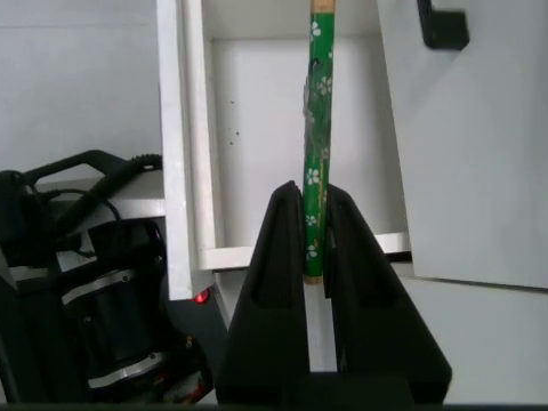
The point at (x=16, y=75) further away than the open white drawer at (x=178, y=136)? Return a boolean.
True

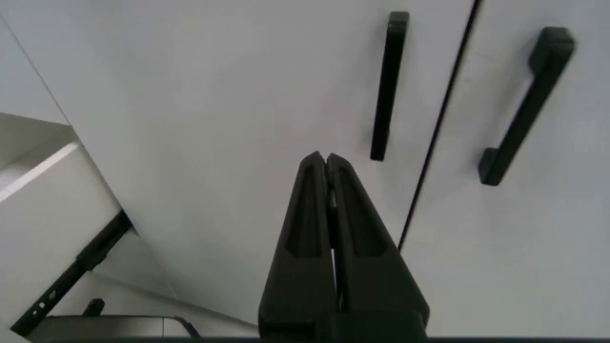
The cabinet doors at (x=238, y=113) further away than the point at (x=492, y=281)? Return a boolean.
False

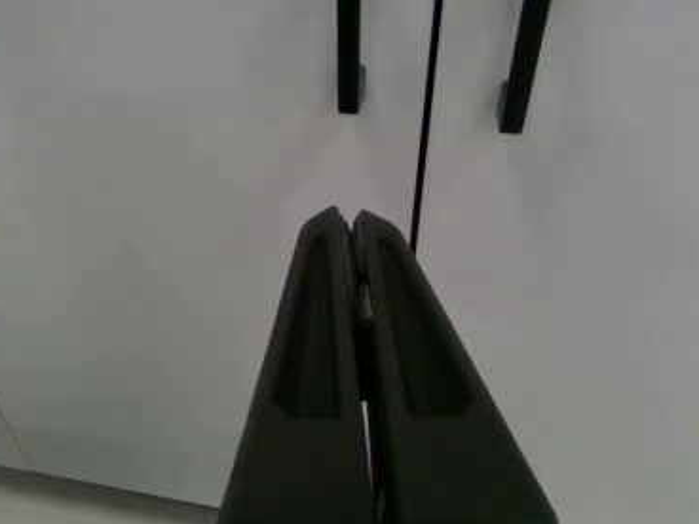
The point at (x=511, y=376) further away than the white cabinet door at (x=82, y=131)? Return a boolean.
True

